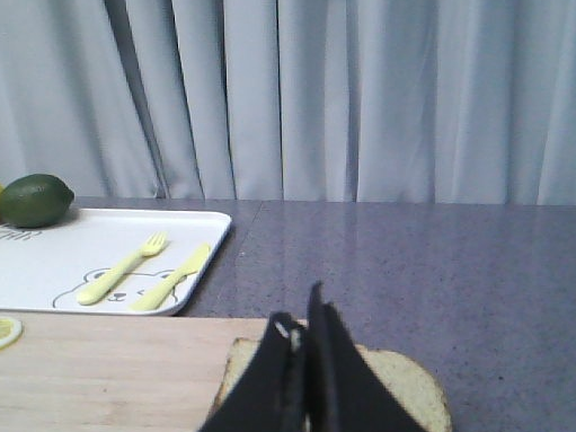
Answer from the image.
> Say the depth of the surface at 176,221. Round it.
Somewhere near 0.73 m.
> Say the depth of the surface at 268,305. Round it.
Somewhere near 0.52 m.
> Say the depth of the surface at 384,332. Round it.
Somewhere near 0.48 m.
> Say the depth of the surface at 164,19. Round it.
Somewhere near 0.76 m.
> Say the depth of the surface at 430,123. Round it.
Somewhere near 0.77 m.
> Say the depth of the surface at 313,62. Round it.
Somewhere near 0.74 m.
